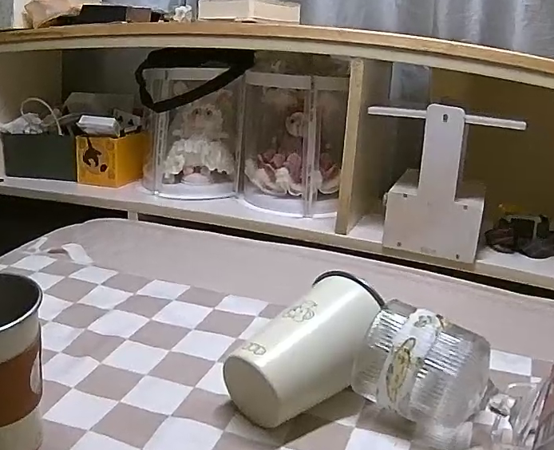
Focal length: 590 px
excess range of the spot at pixel x=433, y=85 relative to the spot at pixel x=33, y=262	0.38 m
the spot at pixel x=199, y=209 depth beyond the spot at pixel x=127, y=301	0.39 m
measured distance the spot at pixel x=127, y=301 to the spot at pixel x=199, y=209	0.40 m
the spot at pixel x=172, y=303 range from camera	0.54 m
